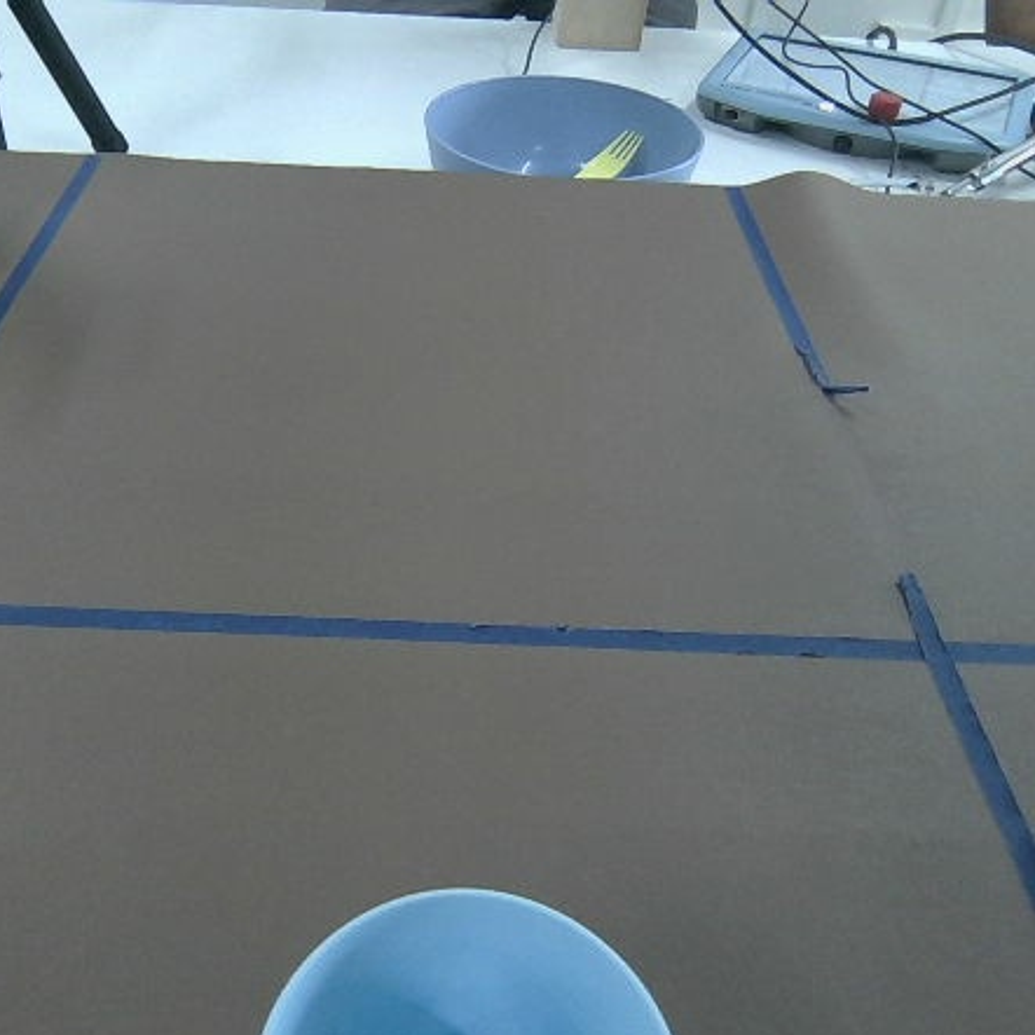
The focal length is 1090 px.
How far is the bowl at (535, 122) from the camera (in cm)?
78.2
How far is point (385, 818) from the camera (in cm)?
33.2
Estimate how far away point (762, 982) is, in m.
0.30
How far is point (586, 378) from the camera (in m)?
0.52
